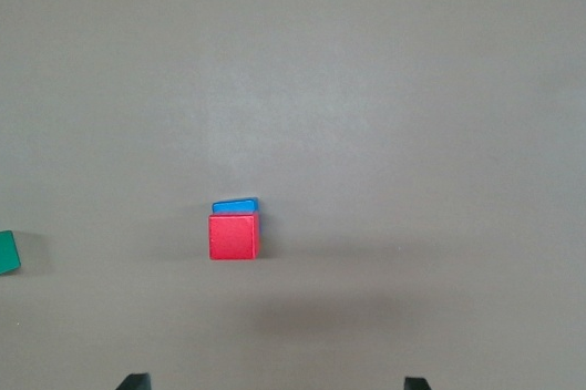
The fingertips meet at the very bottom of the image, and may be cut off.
Comparing the red block at [234, 233] with the blue block at [248, 205], the fingertips are nearer to the red block.
